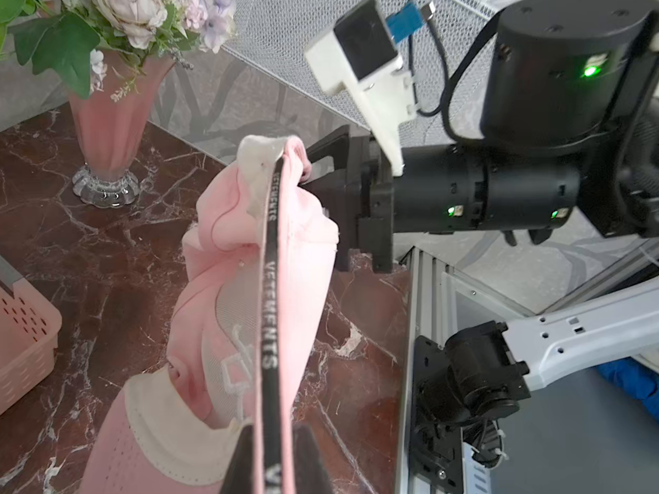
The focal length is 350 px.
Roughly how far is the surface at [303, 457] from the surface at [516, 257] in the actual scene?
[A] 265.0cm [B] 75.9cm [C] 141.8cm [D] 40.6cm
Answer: [B] 75.9cm
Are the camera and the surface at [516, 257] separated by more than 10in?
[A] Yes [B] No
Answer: [A] Yes
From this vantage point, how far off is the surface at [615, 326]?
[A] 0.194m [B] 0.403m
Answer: [B] 0.403m
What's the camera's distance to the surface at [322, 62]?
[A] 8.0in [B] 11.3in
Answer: [A] 8.0in
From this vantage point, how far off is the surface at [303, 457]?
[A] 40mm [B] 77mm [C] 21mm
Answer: [B] 77mm
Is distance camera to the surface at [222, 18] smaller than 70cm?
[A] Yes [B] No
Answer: [A] Yes
